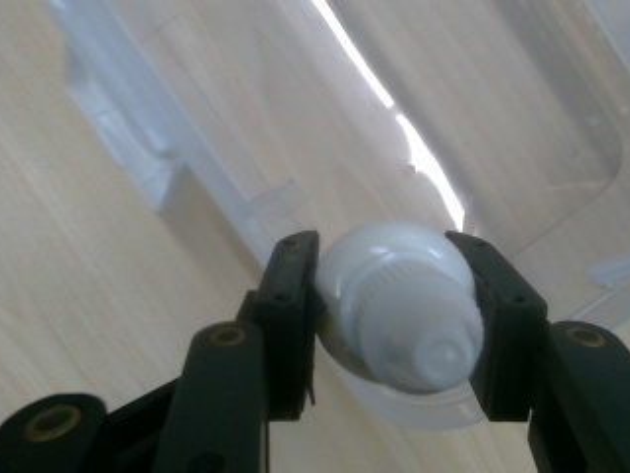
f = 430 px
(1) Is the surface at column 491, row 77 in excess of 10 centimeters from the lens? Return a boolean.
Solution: true
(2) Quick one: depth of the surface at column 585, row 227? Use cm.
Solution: 23.6 centimeters
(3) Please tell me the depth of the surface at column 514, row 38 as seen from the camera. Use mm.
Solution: 230 millimeters
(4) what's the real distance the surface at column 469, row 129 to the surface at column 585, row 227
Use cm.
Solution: 8.8 centimeters
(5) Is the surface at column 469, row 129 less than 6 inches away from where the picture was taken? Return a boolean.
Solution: false
